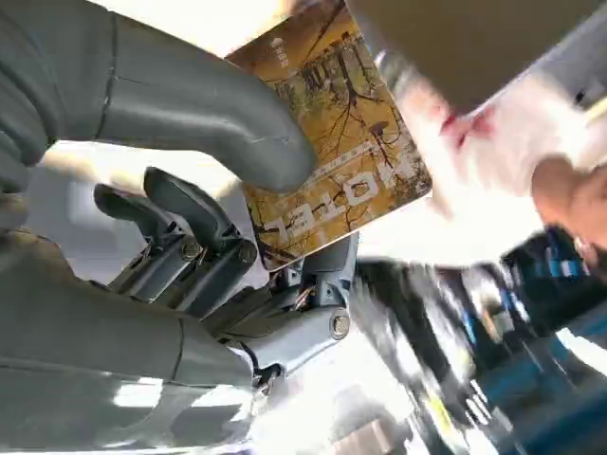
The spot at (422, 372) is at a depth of 6 feet.
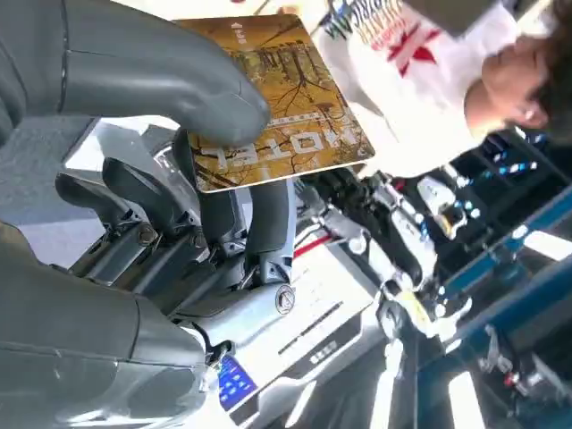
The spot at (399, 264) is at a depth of 6 feet.
